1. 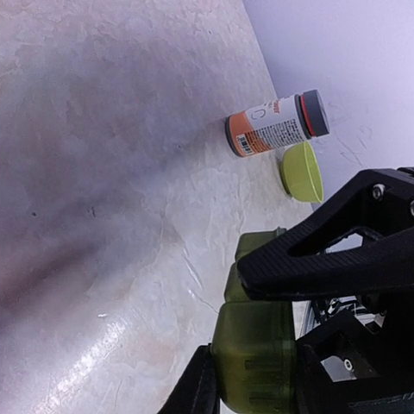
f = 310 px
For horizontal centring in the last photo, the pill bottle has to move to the left.
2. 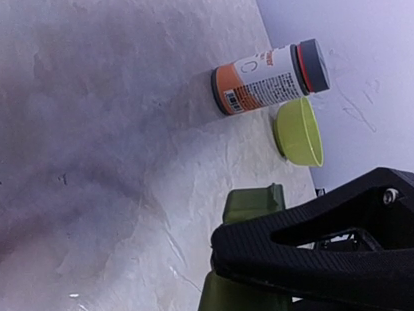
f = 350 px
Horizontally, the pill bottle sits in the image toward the right.
